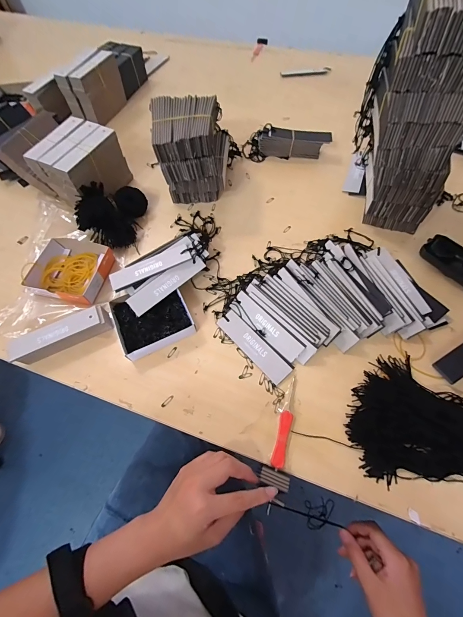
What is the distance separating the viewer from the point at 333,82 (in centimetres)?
73.7

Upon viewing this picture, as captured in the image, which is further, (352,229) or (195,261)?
(352,229)

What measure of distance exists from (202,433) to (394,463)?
23.2cm

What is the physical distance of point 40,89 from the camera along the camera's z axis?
2.056 feet

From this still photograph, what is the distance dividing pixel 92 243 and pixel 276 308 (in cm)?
35.5

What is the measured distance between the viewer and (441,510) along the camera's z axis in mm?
310

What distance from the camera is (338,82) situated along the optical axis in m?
0.735

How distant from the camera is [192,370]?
15.58 inches

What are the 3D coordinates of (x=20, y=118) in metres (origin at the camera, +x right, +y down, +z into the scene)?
(-0.444, -0.401, 0.595)

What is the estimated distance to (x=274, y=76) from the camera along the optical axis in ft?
2.551

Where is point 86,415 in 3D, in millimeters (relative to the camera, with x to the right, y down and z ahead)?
(-536, 397, 1045)

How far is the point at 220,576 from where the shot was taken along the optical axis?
1.386ft

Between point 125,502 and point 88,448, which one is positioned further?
point 88,448

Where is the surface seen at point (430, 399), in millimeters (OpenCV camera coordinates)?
(255, 117, 362)

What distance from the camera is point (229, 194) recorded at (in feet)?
1.845

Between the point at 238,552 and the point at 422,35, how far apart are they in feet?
2.284

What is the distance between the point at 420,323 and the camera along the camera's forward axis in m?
0.393

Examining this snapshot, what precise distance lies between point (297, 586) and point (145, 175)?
118.1 cm

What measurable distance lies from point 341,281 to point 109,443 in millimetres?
980

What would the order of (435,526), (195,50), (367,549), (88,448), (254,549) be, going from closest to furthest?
(435,526) < (367,549) < (254,549) < (195,50) < (88,448)

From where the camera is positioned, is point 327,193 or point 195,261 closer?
point 195,261

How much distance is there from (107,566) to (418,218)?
61.9 centimetres

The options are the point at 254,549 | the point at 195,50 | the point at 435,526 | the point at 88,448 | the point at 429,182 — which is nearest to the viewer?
the point at 435,526
